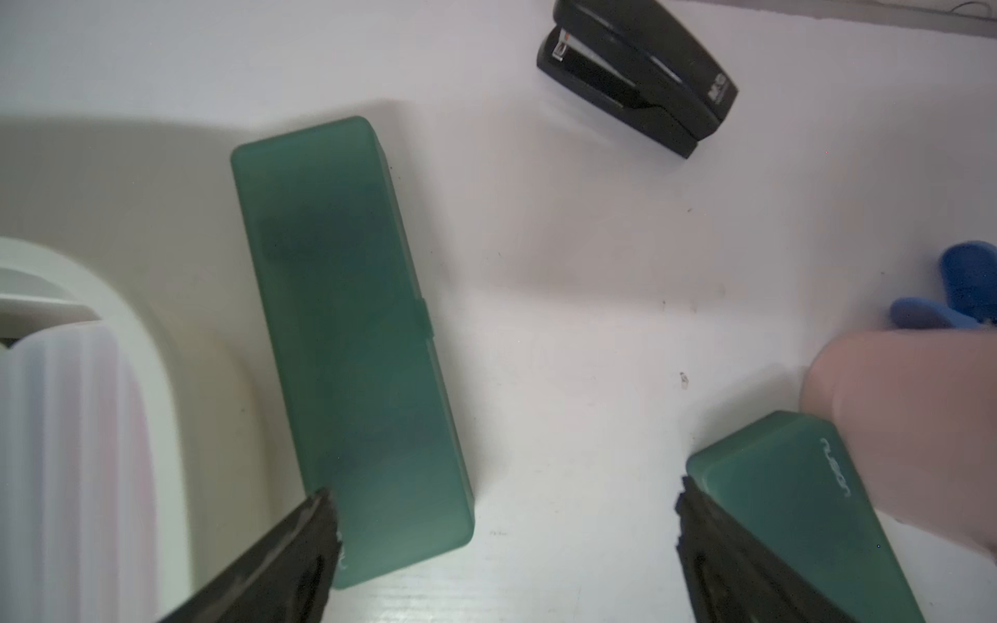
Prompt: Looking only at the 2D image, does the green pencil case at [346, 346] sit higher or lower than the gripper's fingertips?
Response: Higher

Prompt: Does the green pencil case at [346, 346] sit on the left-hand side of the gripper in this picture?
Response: Yes

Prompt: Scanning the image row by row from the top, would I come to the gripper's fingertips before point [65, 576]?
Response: Yes

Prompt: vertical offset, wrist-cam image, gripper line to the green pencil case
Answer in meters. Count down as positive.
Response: -0.001

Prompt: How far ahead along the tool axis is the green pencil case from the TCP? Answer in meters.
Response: 0.076

